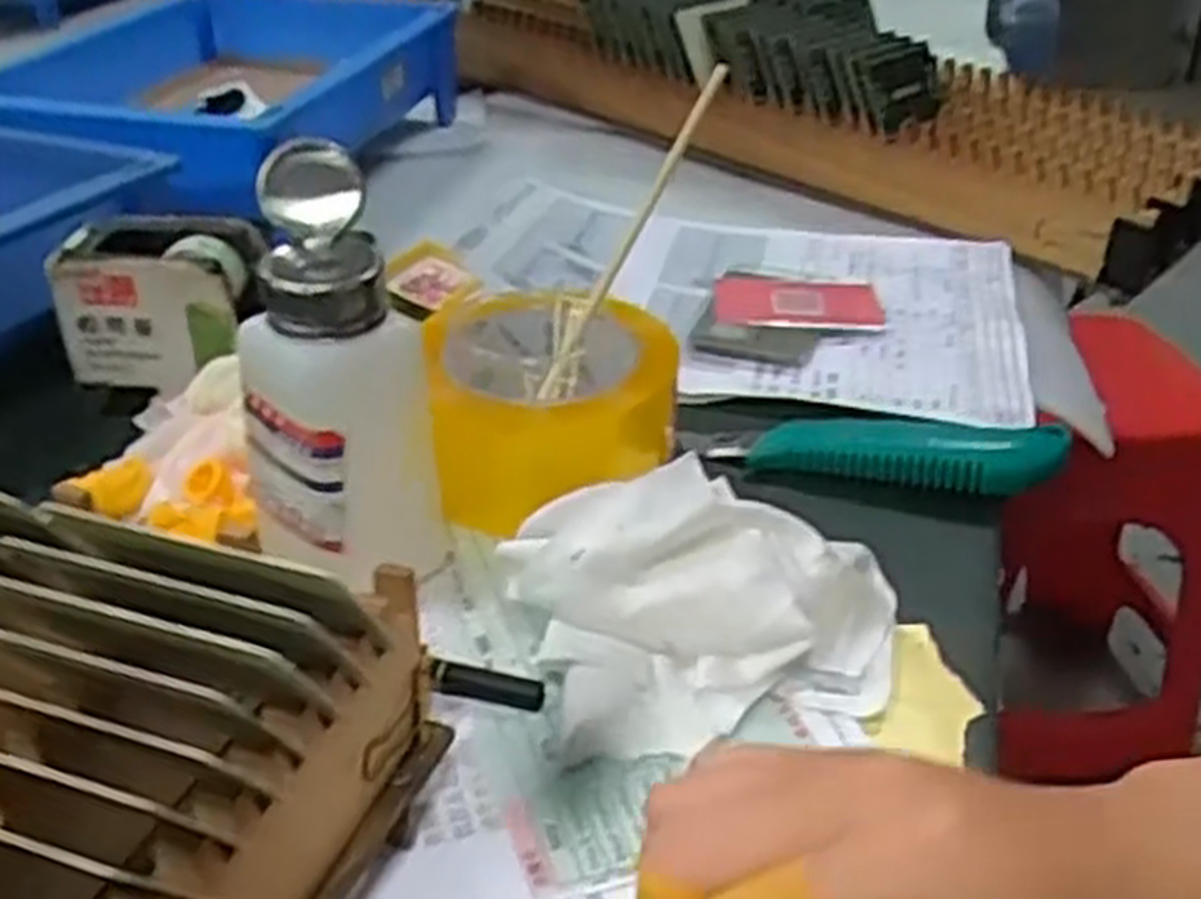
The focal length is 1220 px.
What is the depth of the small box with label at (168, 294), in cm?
53.8
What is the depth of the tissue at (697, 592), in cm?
40.4
